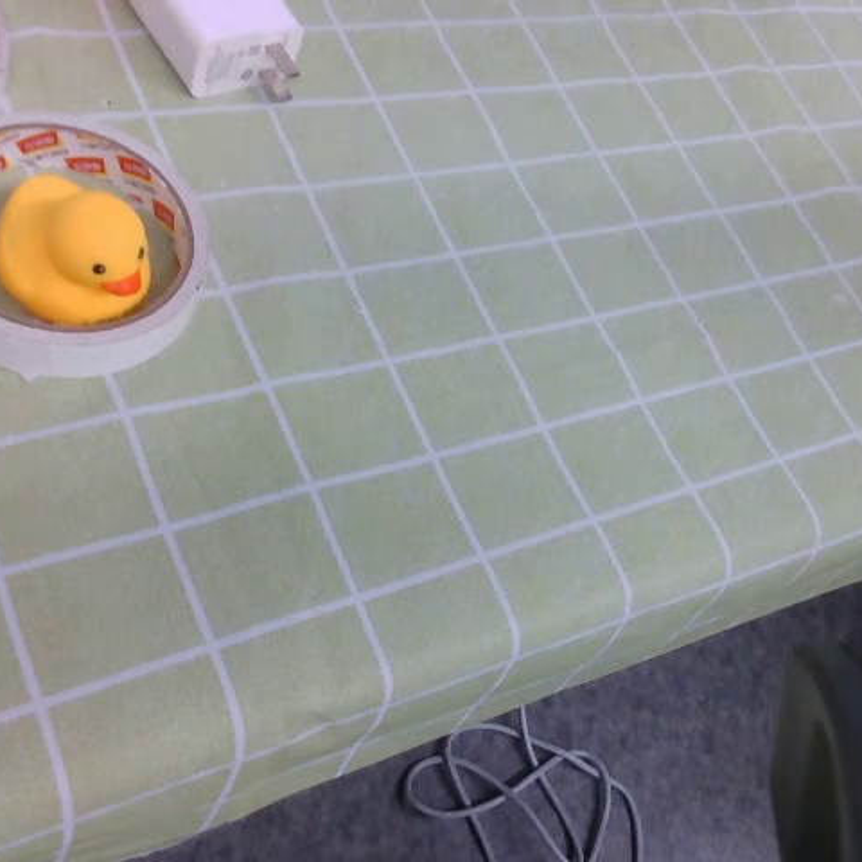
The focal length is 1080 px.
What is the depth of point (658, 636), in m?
0.415
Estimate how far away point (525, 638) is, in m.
0.356
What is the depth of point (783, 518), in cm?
41.8
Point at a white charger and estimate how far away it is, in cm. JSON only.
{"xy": [225, 45], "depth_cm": 39.6}
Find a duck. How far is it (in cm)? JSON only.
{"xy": [69, 246], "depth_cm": 32.2}
